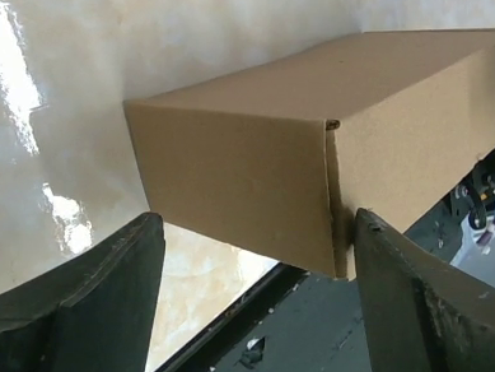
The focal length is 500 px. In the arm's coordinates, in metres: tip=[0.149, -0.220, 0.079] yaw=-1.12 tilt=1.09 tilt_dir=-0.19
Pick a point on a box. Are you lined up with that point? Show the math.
Box: at (262, 158)
Where the gripper would land if it went straight down: (122, 199)
Offset right in the image ≈ 0.006 m
Offset up in the image ≈ 0.019 m
Image right, in the arm's axes = (cos(yaw), sin(yaw)) = (cos(-1.12), sin(-1.12)) = (0.436, -0.900)
Image up, in the arm's axes = (-sin(yaw), cos(yaw)) = (0.900, 0.436)
Move = offset right × image right + offset up × image up = 0.006 × (0.436, -0.900) + 0.019 × (0.900, 0.436) = (0.020, 0.003) m
Target = tip + move = (0.149, -0.220) + (0.020, 0.003) = (0.169, -0.217) m
Length of the move = √(0.020² + 0.003²) = 0.02022 m
Lined up (within 0.02 m)? 0.02022 ≥ 0.02, so no
